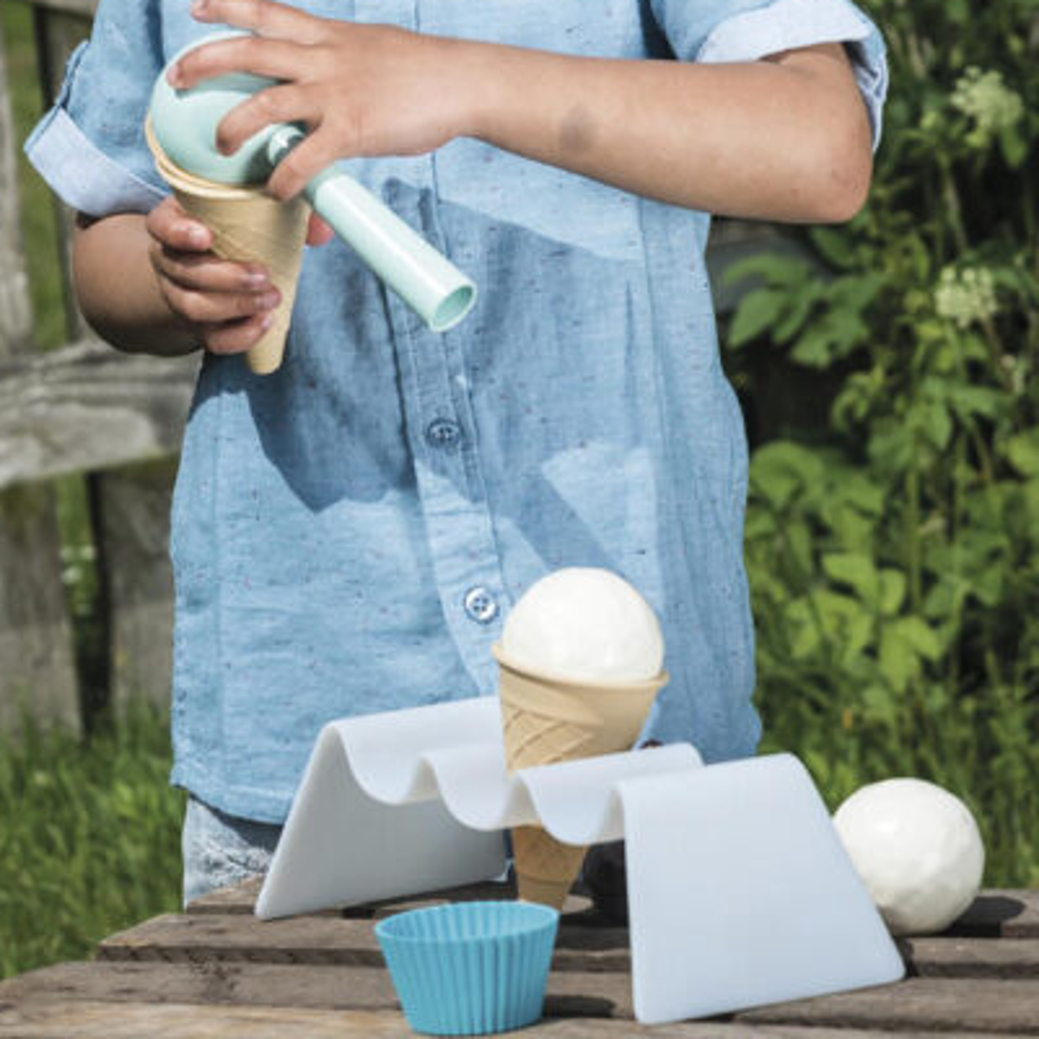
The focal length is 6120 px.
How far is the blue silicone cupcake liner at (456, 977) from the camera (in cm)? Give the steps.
Opposite edges: (376, 938), (557, 938)
Real size ≈ 5.5 cm
Apparent size = 557 - 376 = 181 px
Distance = focal length · real size / apparent size = 6120 · 5.5 / 181 = 186.0 cm
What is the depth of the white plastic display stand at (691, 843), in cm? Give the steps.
Opposite edges: (280, 843), (903, 965)
Real size ≈ 19.6 cm
Apparent size = √((903 - 280)² + (965 - 843)²) = 635 px
Distance = focal length · real size / apparent size = 6120 · 19.6 / 635 = 188.9 cm
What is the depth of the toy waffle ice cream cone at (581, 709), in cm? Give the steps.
Opposite edges: (638, 592), (518, 895)
Real size ≈ 10.3 cm
Apparent size = √((638 - 518)² + (895 - 592)²) = 326 px
Distance = focal length · real size / apparent size = 6120 · 10.3 / 326 = 193.4 cm
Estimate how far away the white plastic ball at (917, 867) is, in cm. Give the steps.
Opposite edges: (871, 784), (947, 930)
Real size ≈ 5.3 cm
Apparent size = √((947 - 871)² + (930 - 784)²) = 165 px
Distance = focal length · real size / apparent size = 6120 · 5.3 / 165 = 196.6 cm
